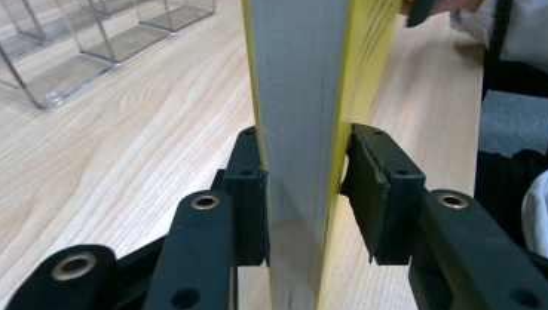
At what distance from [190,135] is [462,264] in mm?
223

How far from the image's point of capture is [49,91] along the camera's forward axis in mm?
288

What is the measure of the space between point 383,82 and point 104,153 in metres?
0.247

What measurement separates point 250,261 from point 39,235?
168 mm

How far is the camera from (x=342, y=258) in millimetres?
180

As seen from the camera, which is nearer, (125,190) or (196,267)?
(196,267)

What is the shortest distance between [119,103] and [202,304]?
0.269 m

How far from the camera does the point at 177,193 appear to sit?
213mm

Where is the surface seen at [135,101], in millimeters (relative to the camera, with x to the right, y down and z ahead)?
(-118, -46, 282)

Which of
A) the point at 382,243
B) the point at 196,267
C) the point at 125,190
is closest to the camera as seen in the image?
the point at 196,267

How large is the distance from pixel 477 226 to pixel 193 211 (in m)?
0.059

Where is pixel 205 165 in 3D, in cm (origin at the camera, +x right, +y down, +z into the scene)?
(-4.8, 0.7, 23.0)

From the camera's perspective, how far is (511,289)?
4.8 cm

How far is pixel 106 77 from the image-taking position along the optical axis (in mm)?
306

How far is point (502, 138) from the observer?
4.113 ft

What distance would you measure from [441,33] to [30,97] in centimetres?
42.4

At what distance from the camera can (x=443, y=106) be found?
279mm

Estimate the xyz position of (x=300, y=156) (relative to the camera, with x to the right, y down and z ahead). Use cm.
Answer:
(0.6, 0.0, 7.7)

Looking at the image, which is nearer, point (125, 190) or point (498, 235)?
point (498, 235)

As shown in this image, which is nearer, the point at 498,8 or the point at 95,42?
the point at 498,8

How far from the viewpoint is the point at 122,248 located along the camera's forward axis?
0.185m

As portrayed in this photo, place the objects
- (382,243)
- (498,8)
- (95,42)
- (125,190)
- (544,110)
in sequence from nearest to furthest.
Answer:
(382,243) → (125,190) → (498,8) → (95,42) → (544,110)

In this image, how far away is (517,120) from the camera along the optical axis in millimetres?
1330
